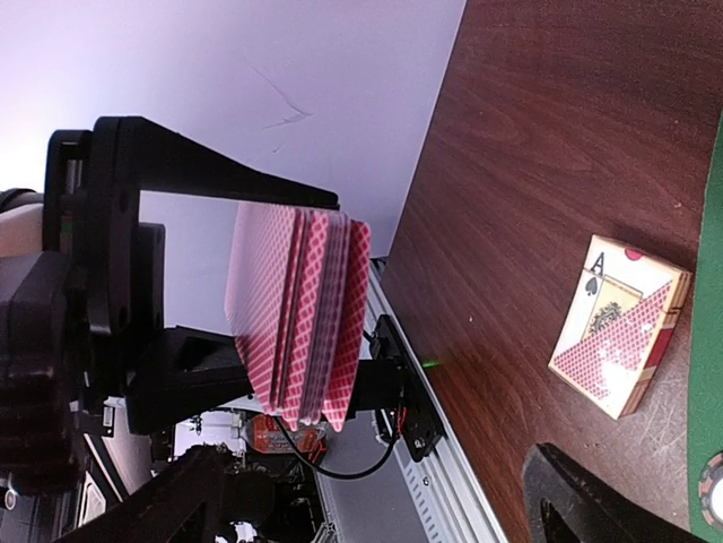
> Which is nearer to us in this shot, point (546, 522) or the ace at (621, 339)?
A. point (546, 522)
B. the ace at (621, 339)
A
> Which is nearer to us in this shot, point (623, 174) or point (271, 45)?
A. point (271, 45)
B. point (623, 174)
B
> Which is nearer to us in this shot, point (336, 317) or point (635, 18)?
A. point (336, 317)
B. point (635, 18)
A
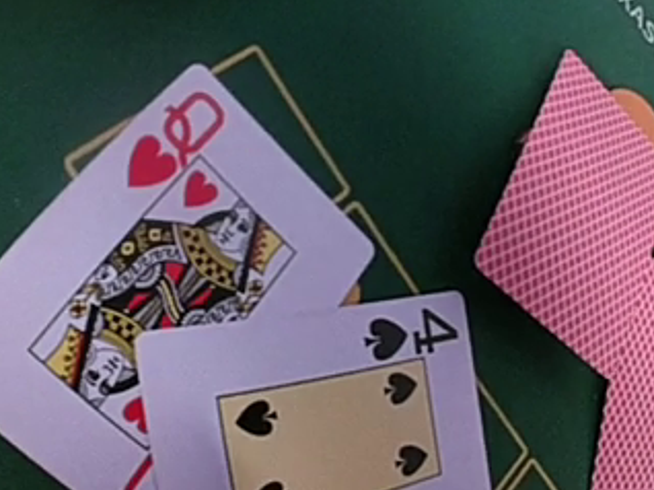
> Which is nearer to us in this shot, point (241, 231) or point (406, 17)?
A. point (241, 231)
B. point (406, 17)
A
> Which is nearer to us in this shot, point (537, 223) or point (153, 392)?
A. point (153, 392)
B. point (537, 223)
A
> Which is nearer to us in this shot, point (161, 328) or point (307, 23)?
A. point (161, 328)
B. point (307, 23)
A
